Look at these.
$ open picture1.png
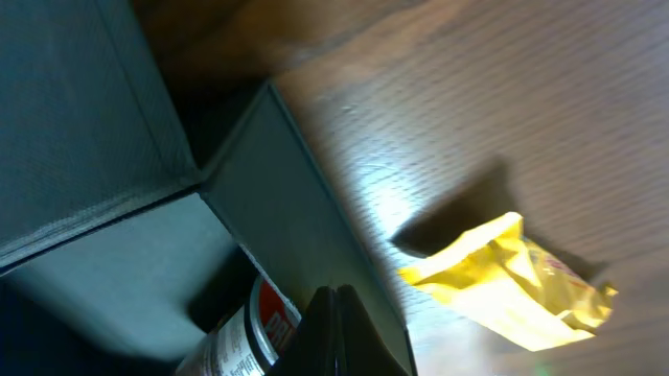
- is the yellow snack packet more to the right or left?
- Right.
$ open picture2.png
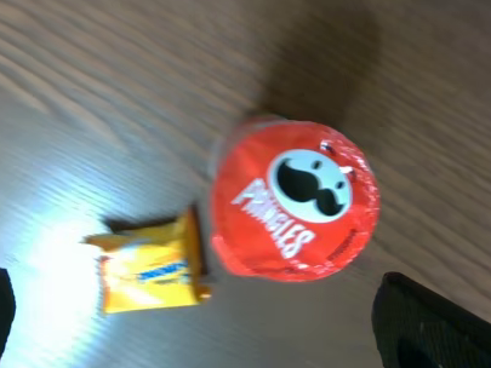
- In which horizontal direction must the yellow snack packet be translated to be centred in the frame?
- Right.
